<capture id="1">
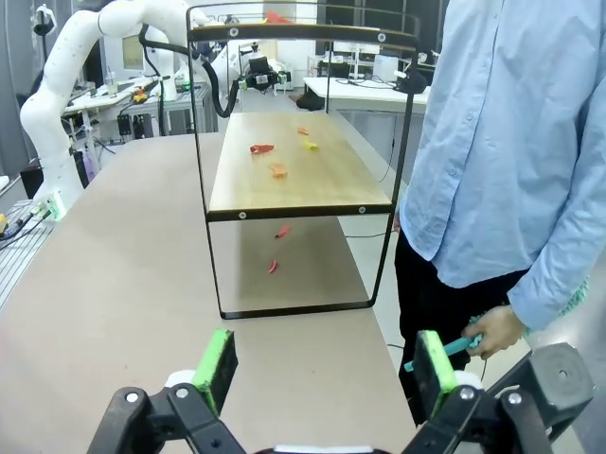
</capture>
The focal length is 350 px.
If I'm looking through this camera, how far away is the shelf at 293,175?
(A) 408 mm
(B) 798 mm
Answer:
A
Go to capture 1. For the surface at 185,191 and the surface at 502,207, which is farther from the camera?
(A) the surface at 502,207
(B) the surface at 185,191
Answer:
B
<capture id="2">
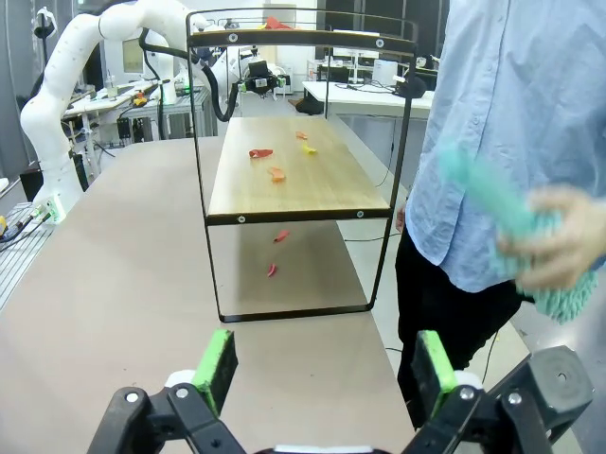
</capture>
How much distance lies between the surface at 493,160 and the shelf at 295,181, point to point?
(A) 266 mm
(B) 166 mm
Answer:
A
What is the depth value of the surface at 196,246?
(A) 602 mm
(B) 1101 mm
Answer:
A
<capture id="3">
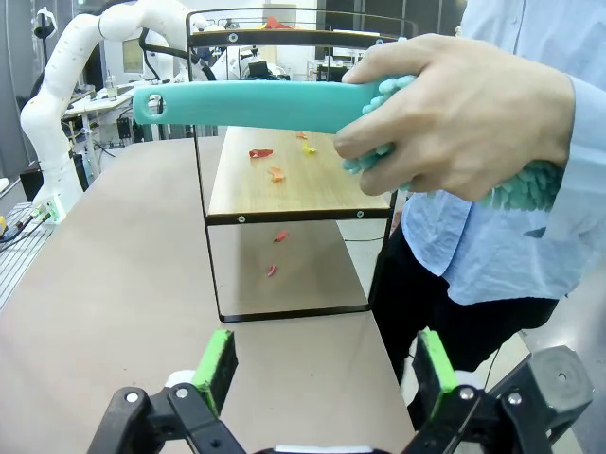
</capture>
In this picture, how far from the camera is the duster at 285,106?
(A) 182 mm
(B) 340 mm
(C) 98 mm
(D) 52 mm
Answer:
A
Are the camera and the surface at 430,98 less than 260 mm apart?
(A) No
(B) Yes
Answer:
B
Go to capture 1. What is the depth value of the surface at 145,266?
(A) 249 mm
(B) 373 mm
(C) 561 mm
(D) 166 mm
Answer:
C
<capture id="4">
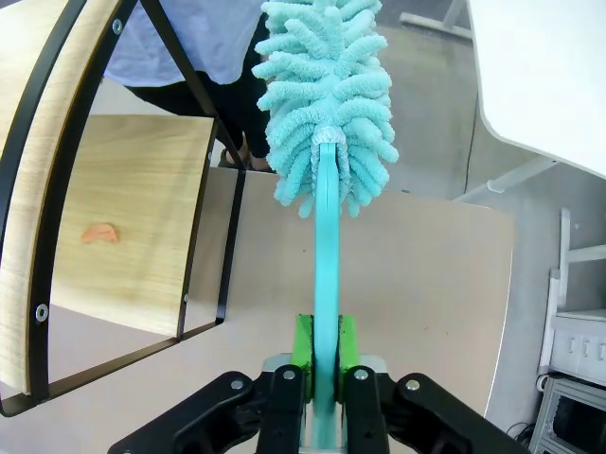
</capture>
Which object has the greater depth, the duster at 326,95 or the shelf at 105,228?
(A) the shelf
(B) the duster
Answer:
A
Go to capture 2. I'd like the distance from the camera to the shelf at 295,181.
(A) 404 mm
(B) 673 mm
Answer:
A
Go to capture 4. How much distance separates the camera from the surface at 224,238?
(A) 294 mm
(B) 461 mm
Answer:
B
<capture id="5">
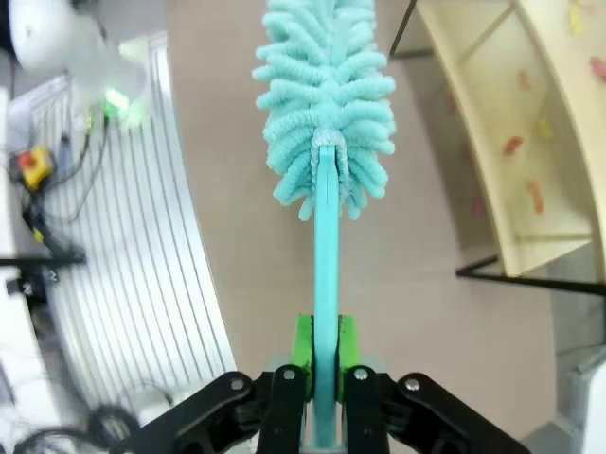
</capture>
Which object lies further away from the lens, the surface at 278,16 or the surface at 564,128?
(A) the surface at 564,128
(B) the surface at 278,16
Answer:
A
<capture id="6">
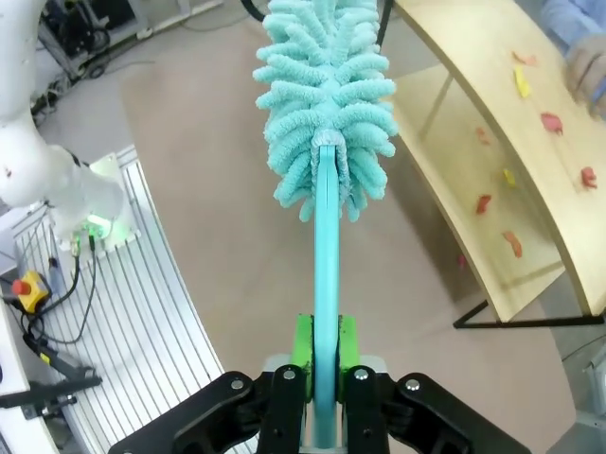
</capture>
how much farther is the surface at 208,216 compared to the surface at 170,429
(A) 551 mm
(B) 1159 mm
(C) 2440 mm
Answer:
A
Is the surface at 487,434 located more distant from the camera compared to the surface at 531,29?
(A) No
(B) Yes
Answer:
A
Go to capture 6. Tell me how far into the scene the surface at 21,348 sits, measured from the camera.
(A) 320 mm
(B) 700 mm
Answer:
B
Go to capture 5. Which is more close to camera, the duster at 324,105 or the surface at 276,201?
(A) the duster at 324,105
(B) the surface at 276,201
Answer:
A
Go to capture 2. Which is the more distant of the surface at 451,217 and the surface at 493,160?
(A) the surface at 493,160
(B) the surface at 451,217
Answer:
B
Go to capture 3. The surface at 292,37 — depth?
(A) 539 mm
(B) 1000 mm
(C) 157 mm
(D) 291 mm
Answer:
D
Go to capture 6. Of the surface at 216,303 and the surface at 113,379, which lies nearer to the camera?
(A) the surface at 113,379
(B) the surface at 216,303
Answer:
B
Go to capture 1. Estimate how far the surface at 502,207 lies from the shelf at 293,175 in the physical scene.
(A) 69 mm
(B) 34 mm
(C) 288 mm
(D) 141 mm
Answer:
C
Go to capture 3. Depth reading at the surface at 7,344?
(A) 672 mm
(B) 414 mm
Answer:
B
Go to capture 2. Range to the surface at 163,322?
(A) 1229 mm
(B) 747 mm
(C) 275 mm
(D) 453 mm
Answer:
D
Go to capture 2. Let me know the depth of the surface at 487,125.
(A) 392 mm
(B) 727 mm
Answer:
A
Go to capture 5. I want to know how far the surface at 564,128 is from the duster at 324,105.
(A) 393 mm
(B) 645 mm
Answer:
A
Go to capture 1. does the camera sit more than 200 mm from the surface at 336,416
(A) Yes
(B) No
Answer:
A
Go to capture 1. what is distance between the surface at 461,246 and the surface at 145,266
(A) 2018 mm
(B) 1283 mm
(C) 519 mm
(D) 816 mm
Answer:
C
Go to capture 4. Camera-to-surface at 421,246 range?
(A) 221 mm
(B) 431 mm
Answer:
B
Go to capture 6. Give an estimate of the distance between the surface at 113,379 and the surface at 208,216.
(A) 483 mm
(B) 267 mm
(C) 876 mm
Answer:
A
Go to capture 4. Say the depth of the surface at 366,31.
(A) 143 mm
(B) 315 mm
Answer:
A
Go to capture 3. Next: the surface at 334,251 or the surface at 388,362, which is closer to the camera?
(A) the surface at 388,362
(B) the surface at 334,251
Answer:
A
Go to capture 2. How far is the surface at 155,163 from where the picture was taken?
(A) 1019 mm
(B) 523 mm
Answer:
A
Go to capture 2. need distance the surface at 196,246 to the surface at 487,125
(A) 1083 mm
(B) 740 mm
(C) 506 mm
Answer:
C
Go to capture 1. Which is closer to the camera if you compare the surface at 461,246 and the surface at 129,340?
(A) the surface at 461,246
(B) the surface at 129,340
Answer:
B
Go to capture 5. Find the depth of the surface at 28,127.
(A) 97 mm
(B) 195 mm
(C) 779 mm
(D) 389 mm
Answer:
C
